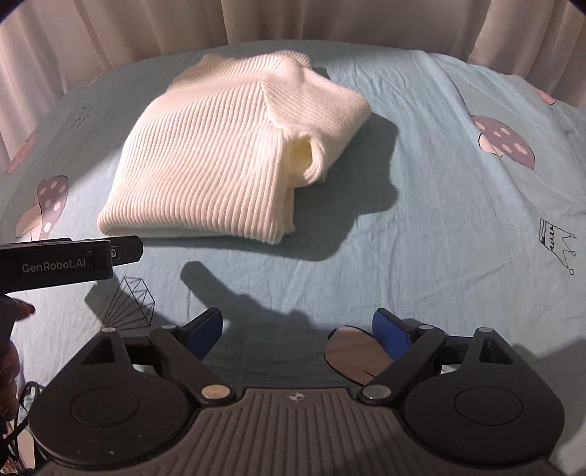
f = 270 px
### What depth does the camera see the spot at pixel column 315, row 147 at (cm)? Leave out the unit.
20.7

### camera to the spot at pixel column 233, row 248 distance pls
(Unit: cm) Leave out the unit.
20.4

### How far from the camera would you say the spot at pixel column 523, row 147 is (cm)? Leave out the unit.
26.5

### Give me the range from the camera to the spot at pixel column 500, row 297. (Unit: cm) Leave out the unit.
17.4

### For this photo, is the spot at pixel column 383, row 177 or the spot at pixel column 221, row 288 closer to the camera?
spot at pixel column 221, row 288

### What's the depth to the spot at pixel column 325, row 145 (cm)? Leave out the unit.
20.7

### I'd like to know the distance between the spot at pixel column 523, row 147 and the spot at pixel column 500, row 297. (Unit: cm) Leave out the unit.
25.4

